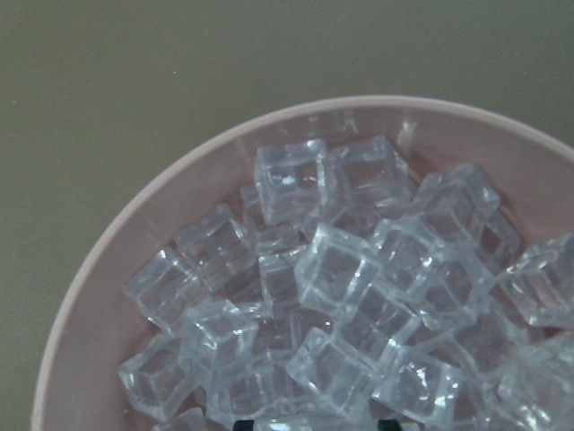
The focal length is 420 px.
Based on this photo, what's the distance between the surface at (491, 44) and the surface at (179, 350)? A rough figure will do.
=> 21 cm
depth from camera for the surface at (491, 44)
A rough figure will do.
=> 22 cm
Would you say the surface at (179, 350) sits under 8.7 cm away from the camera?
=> No
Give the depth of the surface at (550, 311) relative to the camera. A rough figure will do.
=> 14 cm
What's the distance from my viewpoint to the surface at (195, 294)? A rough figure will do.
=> 15 cm
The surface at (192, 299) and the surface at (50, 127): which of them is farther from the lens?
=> The surface at (50, 127)
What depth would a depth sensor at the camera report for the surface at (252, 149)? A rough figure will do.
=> 13 cm
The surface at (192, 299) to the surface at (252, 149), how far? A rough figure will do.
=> 6 cm
